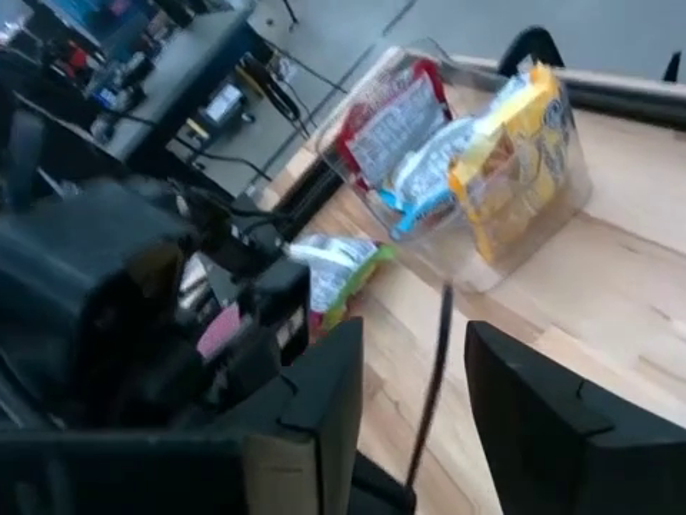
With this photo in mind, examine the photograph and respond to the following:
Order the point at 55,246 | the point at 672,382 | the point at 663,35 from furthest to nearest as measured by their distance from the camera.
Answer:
1. the point at 663,35
2. the point at 672,382
3. the point at 55,246

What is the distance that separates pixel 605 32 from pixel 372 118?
1695mm

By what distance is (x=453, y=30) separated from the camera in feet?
7.889

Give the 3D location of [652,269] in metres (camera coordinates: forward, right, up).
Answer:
(0.315, 0.221, -0.009)

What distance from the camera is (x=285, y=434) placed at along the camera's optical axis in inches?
2.28

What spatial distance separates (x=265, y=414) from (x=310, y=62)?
3.734 metres

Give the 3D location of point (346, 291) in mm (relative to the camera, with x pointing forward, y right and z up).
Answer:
(471, 4, -34)

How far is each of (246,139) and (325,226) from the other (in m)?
3.075

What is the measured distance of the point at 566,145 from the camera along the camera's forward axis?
343mm

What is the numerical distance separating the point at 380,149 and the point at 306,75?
314.4 centimetres

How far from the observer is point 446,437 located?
352 millimetres

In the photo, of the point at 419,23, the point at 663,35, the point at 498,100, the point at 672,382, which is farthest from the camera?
the point at 419,23

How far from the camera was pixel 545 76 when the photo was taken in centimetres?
31.8

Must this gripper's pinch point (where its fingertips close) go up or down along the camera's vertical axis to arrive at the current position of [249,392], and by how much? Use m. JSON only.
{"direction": "down", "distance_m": 0.028}

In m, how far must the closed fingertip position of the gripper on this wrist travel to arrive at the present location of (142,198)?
0.103

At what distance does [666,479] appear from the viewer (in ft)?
0.135

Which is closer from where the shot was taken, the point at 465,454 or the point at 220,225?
the point at 465,454

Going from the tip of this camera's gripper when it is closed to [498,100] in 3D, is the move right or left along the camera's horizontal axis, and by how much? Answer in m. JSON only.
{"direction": "right", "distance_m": 0.093}

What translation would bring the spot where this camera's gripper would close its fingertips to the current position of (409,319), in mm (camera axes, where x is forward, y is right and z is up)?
(332, 46, -40)

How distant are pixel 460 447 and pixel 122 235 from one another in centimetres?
29.2

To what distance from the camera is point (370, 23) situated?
10.290ft

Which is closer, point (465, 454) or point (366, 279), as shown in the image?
point (465, 454)

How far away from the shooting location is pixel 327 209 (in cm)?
63.6

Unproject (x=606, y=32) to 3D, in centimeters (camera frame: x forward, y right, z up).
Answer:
(167.7, 99.5, 84.9)

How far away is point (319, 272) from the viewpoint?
1.598ft

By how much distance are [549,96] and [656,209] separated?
123mm

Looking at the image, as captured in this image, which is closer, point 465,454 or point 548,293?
point 465,454
